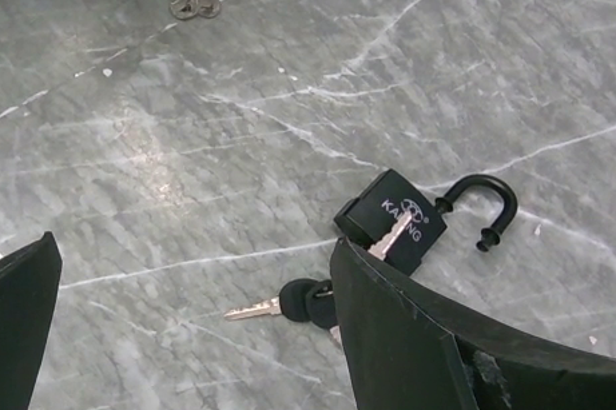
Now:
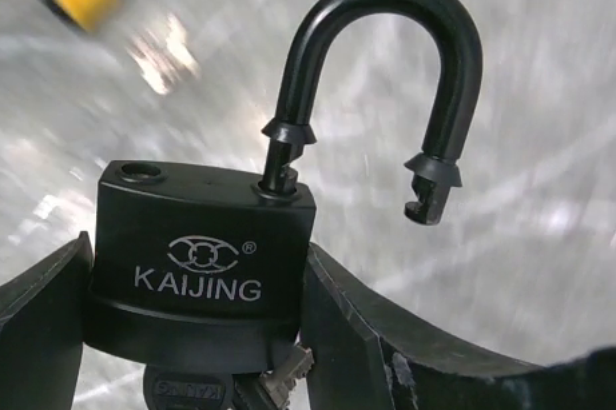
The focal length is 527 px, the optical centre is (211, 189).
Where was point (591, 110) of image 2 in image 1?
[533, 131]
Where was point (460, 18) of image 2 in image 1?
moved
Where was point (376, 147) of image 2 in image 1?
[364, 118]
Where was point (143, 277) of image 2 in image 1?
moved
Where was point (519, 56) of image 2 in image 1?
[487, 76]
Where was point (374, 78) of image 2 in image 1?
[373, 61]
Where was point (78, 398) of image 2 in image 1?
on the gripper
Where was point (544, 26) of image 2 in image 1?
[508, 58]
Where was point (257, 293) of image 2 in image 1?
moved
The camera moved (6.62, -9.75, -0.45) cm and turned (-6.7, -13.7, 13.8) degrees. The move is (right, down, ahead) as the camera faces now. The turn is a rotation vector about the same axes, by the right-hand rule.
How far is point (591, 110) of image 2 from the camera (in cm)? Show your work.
Same point in image 1: (533, 131)
Lens distortion: small
With the camera's turn undone = (533, 131) rotated by (6.7, 13.7, -13.8) degrees = (715, -63)
Parallax in y = -63 − 110 = -173 px
Pixels from centre = -63 − 189 = -252 px
Depth = (focal length × move down − pixels from centre × move ahead) / parallax = (527 × (-9.75) − (-252) × (-0.45)) / (-173) = (-5138.25 − 113.4) / (-173) = -5251.65 / (-173) = 30.4 cm
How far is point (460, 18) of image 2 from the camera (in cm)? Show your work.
Same point in image 1: it moved, so can't triangulate
Depth ≈ 11.0 cm
